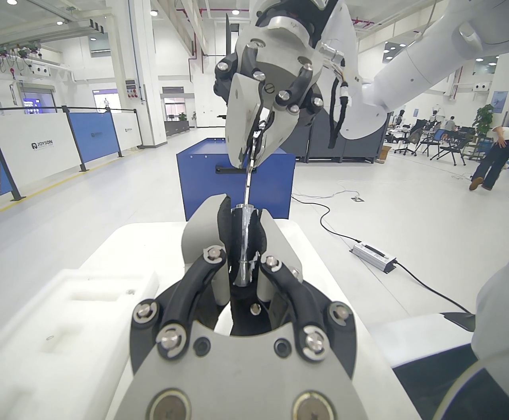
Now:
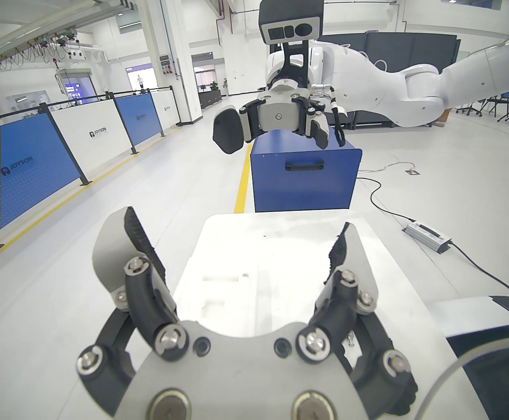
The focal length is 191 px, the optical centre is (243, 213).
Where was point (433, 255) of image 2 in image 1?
[380, 275]
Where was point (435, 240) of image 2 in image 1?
[381, 260]
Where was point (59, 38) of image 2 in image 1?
[21, 50]
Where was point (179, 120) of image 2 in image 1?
[141, 143]
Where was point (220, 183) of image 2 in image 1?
[172, 204]
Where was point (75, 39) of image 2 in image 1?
[38, 53]
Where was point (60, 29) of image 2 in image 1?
[23, 41]
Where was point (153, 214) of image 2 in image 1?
[86, 234]
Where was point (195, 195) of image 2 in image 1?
[141, 215]
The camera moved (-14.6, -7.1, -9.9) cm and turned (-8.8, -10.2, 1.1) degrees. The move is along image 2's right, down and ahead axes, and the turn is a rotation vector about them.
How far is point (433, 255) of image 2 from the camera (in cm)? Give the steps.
In image 1: (380, 275)
Lens distortion: too large to triangulate
Estimated depth ≈ 121.0 cm
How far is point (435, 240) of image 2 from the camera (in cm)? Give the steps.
In image 1: (381, 260)
Lens distortion: too large to triangulate
Estimated depth ≈ 122.8 cm
